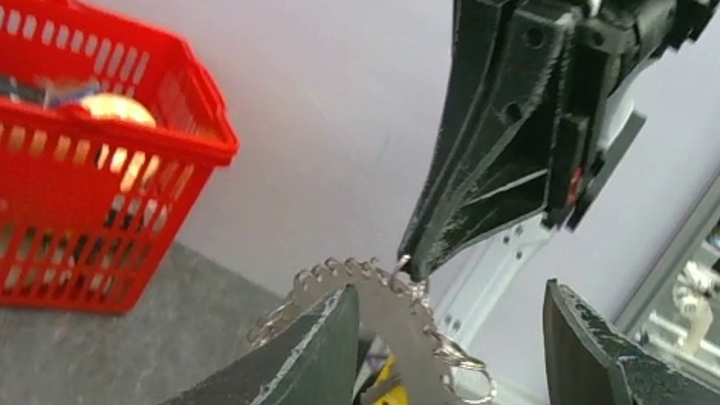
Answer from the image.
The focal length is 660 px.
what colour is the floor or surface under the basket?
It's grey.
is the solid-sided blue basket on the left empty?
The basket on the left is red with slotted sides, not solid blue, and it has things in it.
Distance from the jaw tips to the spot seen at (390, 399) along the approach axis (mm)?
roughly 44mm
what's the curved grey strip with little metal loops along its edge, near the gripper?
a metal band with wire loops or hooks
